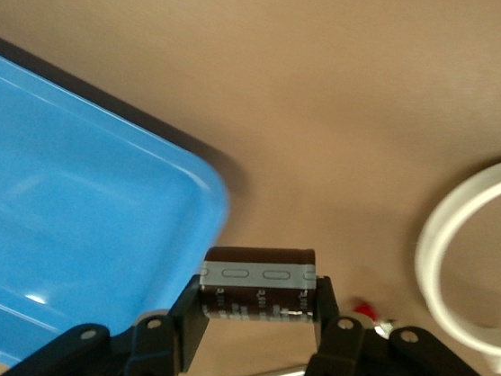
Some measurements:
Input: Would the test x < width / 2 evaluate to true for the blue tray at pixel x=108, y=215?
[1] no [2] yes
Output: 2
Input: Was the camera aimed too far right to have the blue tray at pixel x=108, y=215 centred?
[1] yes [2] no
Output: 1
